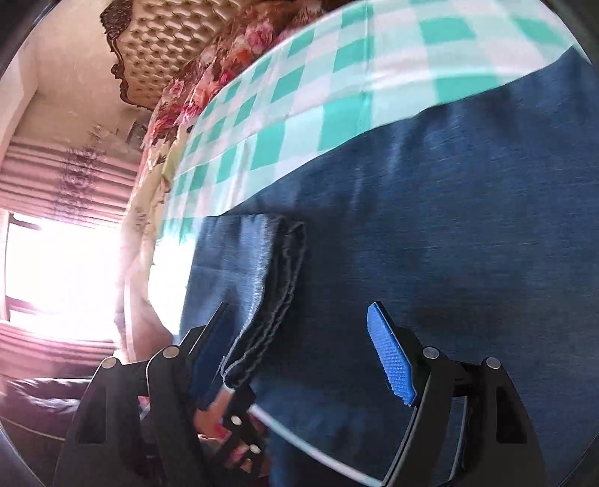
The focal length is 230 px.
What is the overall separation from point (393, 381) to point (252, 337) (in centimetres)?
11.6

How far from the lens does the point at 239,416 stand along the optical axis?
0.14m

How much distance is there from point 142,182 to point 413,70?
0.99m

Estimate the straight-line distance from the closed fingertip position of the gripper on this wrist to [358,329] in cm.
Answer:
3.8

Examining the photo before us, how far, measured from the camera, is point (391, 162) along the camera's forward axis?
0.13 meters

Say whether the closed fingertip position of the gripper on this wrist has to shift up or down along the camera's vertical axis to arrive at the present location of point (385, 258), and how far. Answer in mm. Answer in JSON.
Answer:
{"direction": "up", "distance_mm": 30}

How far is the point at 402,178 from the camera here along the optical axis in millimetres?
127

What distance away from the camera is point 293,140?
229 mm

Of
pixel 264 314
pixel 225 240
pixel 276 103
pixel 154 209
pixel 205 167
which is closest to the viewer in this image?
pixel 264 314

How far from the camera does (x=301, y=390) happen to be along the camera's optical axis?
15.9 centimetres

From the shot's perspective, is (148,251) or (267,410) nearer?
(267,410)

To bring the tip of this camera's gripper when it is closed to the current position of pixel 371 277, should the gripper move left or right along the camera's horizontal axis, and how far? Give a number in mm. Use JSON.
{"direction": "right", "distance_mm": 42}

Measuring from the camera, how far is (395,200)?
13.0 cm

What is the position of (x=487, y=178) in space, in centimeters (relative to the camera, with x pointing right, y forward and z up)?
(10.0, 8.9, 3.7)

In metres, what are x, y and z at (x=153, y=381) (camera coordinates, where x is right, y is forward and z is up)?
(-0.046, 0.051, -0.042)

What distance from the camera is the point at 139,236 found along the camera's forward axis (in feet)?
2.65

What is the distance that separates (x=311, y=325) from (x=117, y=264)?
1.05m

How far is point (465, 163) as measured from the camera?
98mm

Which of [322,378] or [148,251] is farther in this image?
[148,251]

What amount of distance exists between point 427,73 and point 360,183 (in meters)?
0.12

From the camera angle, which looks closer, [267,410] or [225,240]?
[267,410]

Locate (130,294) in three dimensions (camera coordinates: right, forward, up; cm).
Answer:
(-60.7, 63.7, -16.5)

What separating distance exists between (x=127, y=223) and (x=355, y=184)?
1.00 m

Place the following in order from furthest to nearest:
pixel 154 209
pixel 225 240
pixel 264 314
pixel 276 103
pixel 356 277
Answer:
pixel 154 209 > pixel 276 103 > pixel 225 240 > pixel 264 314 > pixel 356 277

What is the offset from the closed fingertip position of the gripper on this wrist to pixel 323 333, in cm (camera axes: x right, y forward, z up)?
(1.4, 2.4, -2.4)

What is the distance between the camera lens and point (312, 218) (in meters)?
0.17

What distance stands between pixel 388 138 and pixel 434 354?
0.13 meters
